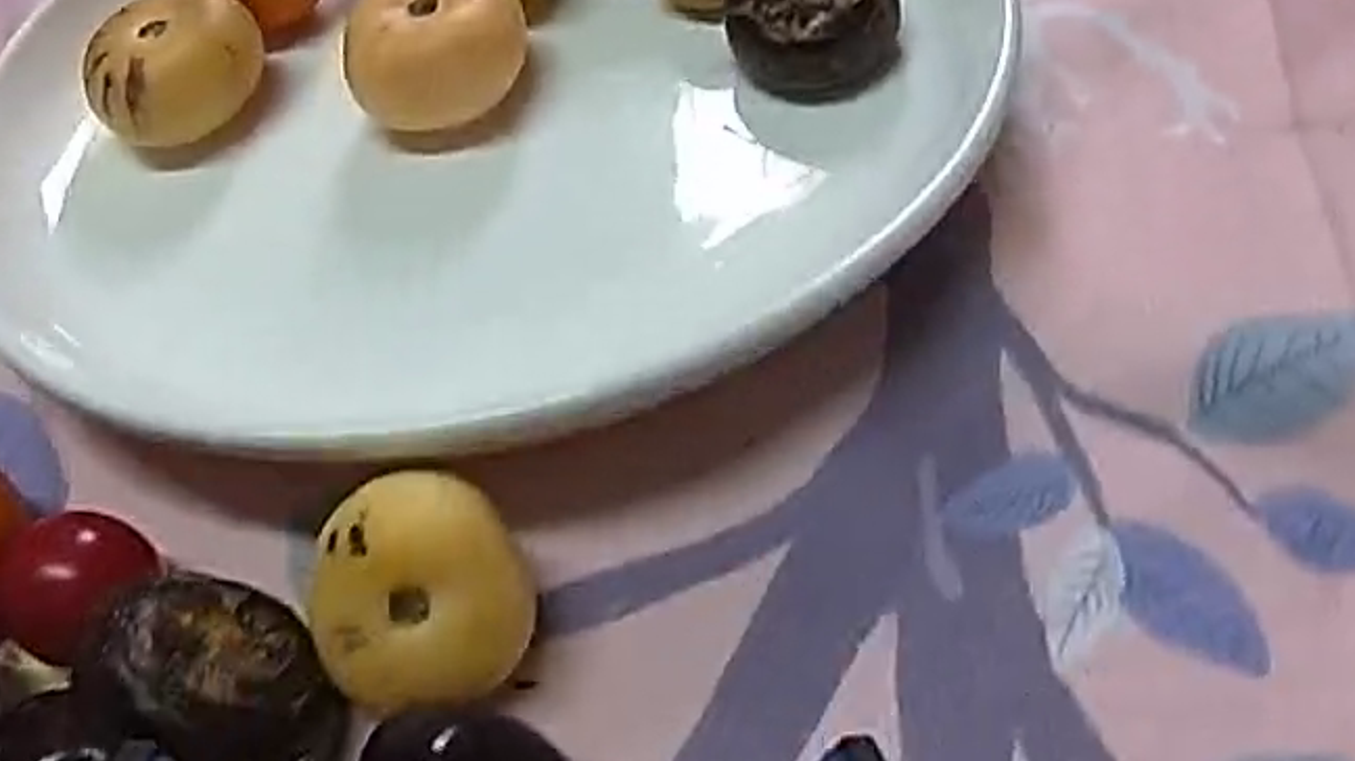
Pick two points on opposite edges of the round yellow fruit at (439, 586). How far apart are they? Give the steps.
Actual size ≈ 3.5 cm
Endpoints: (306, 600), (531, 578)
Size in the image = √((531 - 306)² + (600 - 578)²) = 226 px
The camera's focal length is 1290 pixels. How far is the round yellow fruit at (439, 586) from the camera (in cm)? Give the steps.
Depth = focal length × actual size / size in the image = 1290 × 3.5 / 226 = 20.0 cm
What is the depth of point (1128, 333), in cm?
22.6
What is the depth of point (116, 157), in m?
0.322
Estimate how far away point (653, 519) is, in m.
0.231
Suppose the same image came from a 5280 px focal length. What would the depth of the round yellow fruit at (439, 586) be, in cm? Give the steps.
Depth = focal length × actual size / size in the image = 5280 × 3.5 / 226 = 81.8 cm
